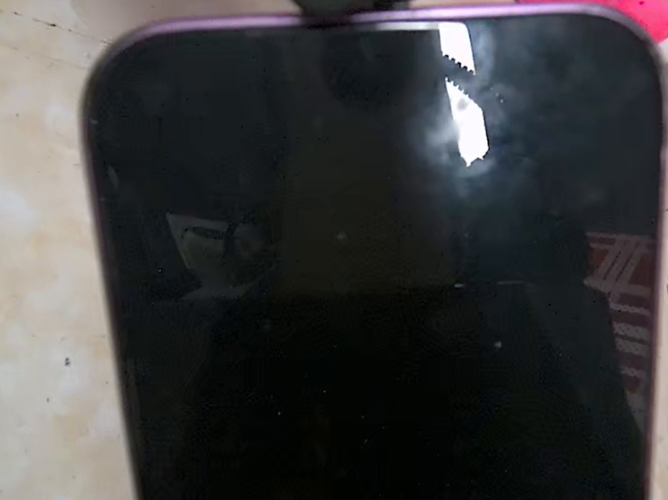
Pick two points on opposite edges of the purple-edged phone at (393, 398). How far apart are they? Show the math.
Real span: about 6.9 cm
Opposite edges: (122, 398), (652, 398)
Span in pixels = 652 - 122 = 530 px
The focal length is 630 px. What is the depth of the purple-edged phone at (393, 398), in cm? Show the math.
Depth = focal length * real span / span in pixels = 630 * 6.9 / 530 = 8.2 cm
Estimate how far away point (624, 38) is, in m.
0.074
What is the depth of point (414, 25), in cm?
7.4
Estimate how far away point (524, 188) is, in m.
0.077
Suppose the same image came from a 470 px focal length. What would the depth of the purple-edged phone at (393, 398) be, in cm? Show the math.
Depth = focal length * real span / span in pixels = 470 * 6.9 / 530 = 6.1 cm
